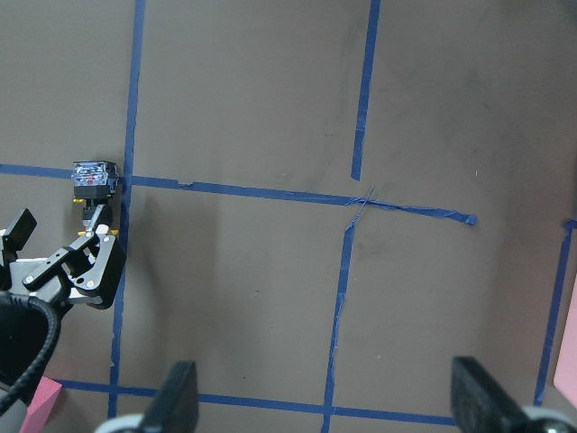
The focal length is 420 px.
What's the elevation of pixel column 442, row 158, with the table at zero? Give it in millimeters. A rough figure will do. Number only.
0
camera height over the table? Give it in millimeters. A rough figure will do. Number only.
449
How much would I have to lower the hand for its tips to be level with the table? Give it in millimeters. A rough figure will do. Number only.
296
